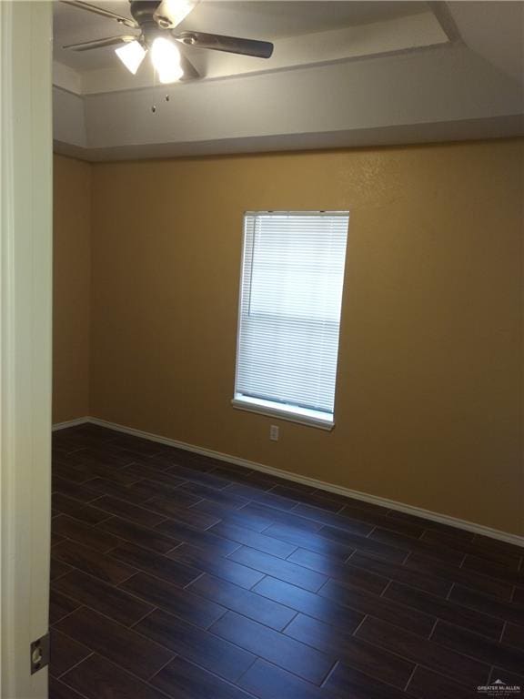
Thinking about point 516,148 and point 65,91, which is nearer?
point 516,148

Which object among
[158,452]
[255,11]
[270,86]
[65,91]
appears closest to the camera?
[255,11]

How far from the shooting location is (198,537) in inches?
125

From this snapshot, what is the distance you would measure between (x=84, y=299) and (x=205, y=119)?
7.51 ft

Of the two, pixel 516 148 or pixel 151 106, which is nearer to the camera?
pixel 516 148

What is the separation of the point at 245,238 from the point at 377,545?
2.46 metres

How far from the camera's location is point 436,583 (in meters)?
2.85

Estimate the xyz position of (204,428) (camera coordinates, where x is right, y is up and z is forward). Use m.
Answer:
(-0.51, -0.69, 4.50)

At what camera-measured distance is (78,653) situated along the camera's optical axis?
7.13 feet

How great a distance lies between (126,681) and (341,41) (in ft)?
10.6

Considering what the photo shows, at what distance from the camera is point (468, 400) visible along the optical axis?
338cm

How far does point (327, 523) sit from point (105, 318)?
292cm

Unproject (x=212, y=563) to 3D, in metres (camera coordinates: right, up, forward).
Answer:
(-0.28, -1.21, 2.89)

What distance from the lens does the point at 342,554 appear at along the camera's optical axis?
3.09 m

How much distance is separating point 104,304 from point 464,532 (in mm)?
3683

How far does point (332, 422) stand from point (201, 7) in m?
2.75

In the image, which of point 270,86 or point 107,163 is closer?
point 270,86

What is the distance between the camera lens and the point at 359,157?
3.59 m

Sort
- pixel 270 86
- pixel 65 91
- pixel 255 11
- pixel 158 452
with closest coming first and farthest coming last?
pixel 255 11
pixel 270 86
pixel 65 91
pixel 158 452

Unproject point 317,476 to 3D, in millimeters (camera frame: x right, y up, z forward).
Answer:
(435, -987, 3994)

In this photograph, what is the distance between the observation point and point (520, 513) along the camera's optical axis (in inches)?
129

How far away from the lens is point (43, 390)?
803 millimetres

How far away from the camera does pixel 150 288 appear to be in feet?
15.3
